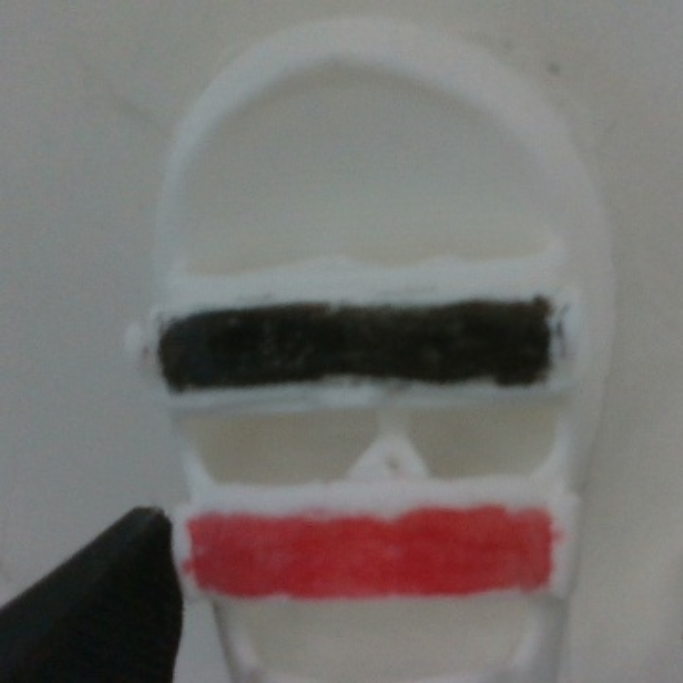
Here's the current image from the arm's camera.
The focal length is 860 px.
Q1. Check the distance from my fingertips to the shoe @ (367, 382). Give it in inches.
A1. I estimate 1.8 inches.

